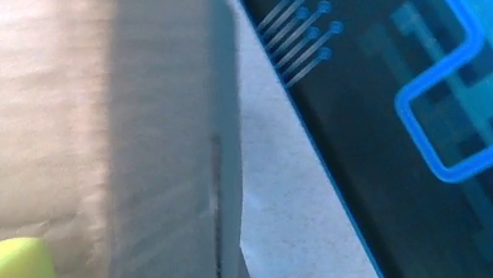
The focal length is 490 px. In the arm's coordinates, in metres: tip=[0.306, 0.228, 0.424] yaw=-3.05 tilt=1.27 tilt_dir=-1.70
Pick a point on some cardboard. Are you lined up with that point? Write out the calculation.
Cardboard: pixel (60, 107)
Where the gripper would land if it went straight down: below the picture
Offset right in the picture ≈ -0.046 m
Offset up in the picture ≈ 0.031 m
Picture right, in the arm's axes = (cos(yaw), sin(yaw)) = (cos(-3.05), sin(-3.05)) = (-0.996, -0.091)
Picture up, in the arm's axes = (-sin(yaw), cos(yaw)) = (0.091, -0.996)
Move = offset right × picture right + offset up × picture up = -0.046 × (-0.996, -0.091) + 0.031 × (0.091, -0.996) = (0.049, -0.027) m
New position = tip + move = (0.306, 0.228) + (0.049, -0.027) = (0.355, 0.201) m
Distance to move = √(0.049² + (-0.027)²) = 0.056 m
Lined up (within 0.02 m)? 0.056 ≥ 0.02, so no
